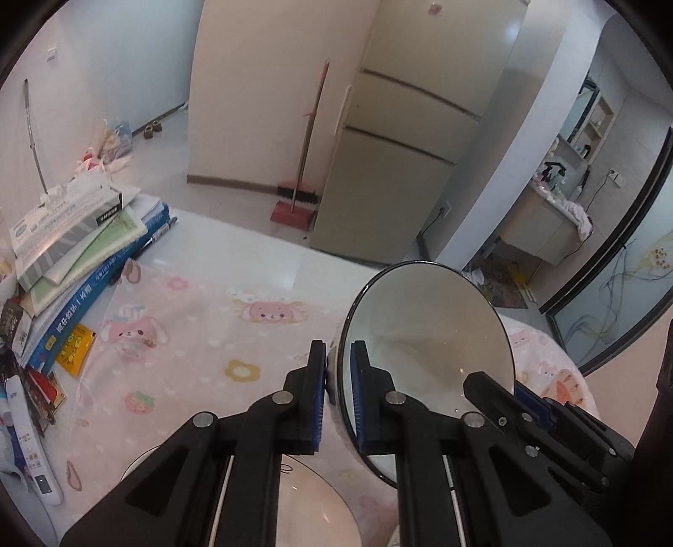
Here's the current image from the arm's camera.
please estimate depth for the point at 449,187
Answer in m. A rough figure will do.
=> 1.46 meters
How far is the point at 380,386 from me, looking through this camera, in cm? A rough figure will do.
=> 9 centimeters
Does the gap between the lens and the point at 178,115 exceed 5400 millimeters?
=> nope
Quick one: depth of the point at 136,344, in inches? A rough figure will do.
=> 8 inches
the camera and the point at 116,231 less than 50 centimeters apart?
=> yep
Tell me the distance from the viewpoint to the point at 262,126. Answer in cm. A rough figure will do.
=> 128 centimeters
